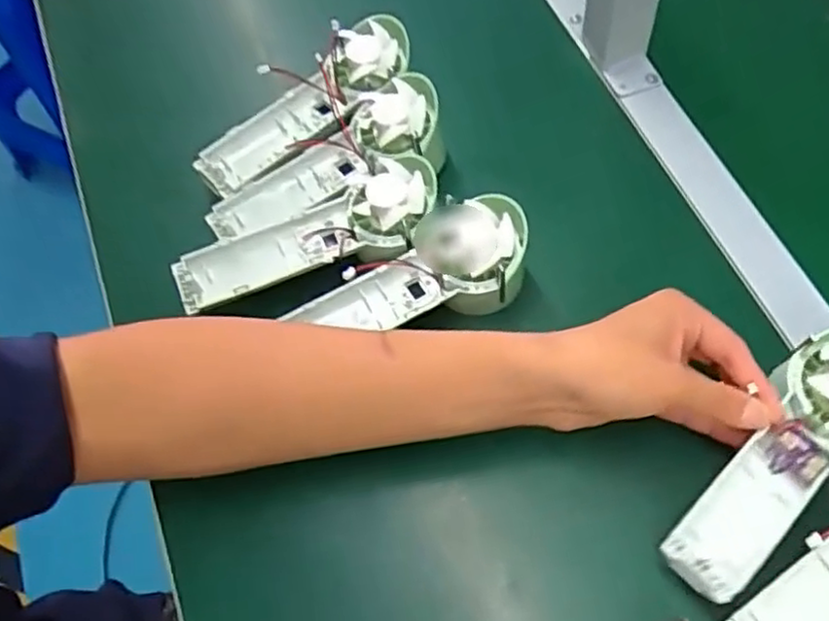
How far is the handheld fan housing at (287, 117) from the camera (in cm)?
49.9
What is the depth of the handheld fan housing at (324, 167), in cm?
48.2
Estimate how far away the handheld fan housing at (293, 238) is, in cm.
45.3
